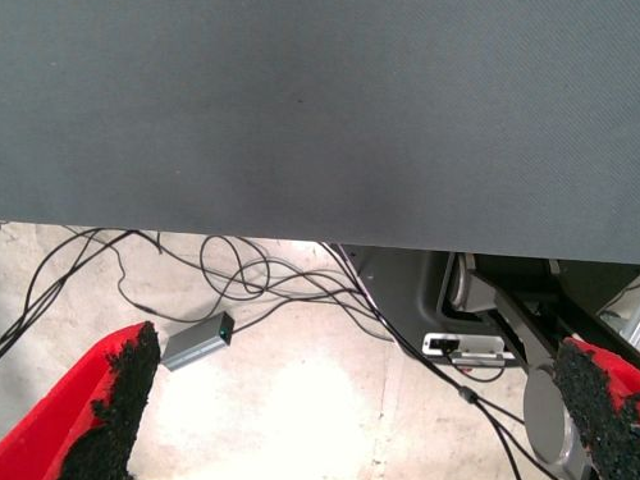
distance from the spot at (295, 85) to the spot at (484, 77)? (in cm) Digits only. 7.0
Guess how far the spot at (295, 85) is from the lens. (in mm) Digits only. 184
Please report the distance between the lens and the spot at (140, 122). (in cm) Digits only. 19.2
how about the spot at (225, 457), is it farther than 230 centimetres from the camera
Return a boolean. False
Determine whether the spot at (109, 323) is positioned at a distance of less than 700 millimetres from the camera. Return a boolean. False
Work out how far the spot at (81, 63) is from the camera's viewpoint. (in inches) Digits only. 7.1
